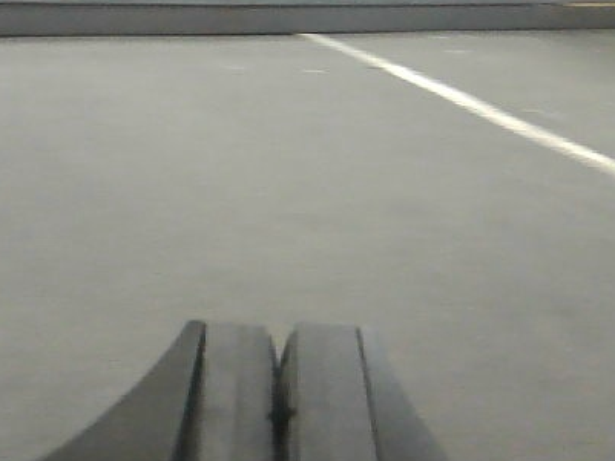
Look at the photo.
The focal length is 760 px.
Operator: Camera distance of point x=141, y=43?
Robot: 107.1 cm.
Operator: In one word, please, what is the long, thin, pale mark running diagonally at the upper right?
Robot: Line
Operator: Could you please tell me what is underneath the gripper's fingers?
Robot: A flat grey surface is underneath the gripper's fingers.
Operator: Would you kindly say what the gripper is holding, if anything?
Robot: Nothing, it is empty.
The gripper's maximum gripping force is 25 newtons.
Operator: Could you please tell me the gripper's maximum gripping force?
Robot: The gripper's maximum gripping force is 25 newtons.
